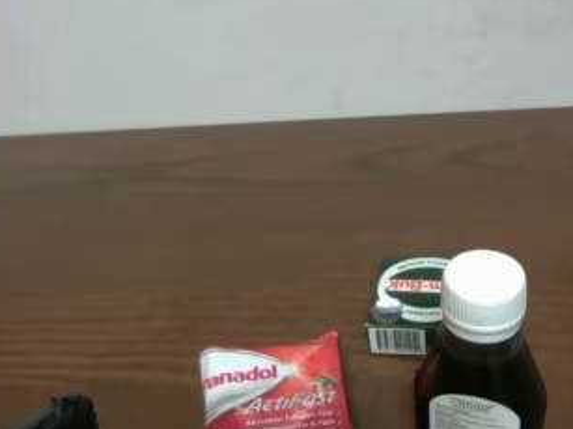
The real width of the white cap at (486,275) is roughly 2.9 cm.
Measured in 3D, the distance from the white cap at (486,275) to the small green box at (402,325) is 12.0 cm.
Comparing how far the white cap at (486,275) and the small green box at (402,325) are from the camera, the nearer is the white cap.
